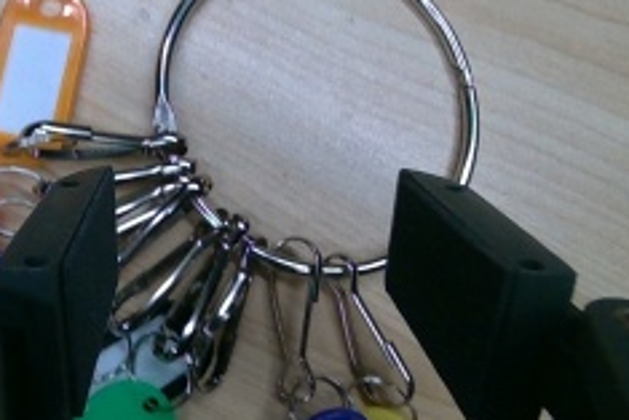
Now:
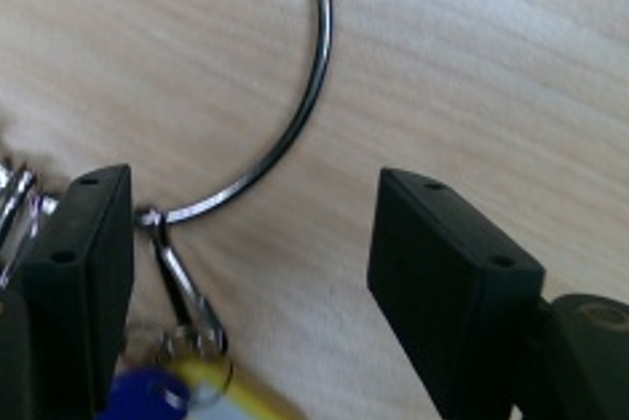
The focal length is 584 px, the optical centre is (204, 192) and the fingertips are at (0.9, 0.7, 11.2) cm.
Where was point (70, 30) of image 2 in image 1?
[273, 112]
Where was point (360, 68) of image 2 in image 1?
[497, 156]
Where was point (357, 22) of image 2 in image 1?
[493, 120]
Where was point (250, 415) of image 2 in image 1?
out of view
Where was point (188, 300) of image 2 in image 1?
[373, 345]
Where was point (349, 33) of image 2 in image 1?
[488, 128]
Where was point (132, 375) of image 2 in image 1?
[334, 414]
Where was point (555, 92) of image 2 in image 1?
out of view
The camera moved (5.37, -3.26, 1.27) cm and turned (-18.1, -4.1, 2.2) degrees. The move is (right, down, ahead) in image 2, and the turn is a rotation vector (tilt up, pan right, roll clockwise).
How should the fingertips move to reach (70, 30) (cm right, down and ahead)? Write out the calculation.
Match in image 1: (273, 112)
Lens distortion: small
Without the rotation = (273, 112) rotated by (18.1, 4.1, -2.2) degrees = (318, -98)
Parallax in x = 318 - 70 = 248 px
Pixels from centre = 318 - 204 = 114 px
Depth = (focal length * move right - pixels from centre * move ahead) / parallax = (584 * 5.37 - 114 * 1.27) / 248 = (3136.08 - 144.78) / 248 = 2991.3 / 248 = 12.1 cm
Right of the camera = (x - centre x) * depth / focal length = (70 - 204) * 12.1 / 584 = -2.8 cm
Down from the camera = (y - centre y) * depth / focal length = (30 - 192) * 12.1 / 584 = -3.4 cm
Offset = (right, down, depth) - fingertips = (-2.8, -3.4, 12.1) - (0.9, 0.7, 11.2) = (-3.7, -4.1, 0.9) cm
Is that point where the fingertips would close? no
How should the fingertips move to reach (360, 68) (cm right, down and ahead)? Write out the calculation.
Match in image 1: (497, 156)
Lens distortion: small
Without the rotation = (497, 156) rotated by (18.1, 4.1, -2.2) degrees = (572, -59)
Parallax in x = 572 - 360 = 212 px
Pixels from centre = 572 - 204 = 368 px
Depth = (focal length * move right - pixels from centre * move ahead) / parallax = (584 * 5.37 - 368 * 1.27) / 212 = (3136.08 - 467.36) / 212 = 2668.72 / 212 = 12.6 cm
Right of the camera = (x - centre x) * depth / focal length = (360 - 204) * 12.6 / 584 = 3.4 cm
Down from the camera = (y - centre y) * depth / focal length = (68 - 192) * 12.6 / 584 = -2.7 cm
Offset = (right, down, depth) - fingertips = (3.4, -2.7, 12.6) - (0.9, 0.7, 11.2) = (2.5, -3.4, 1.4) cm
Is that point where the fingertips would close? no
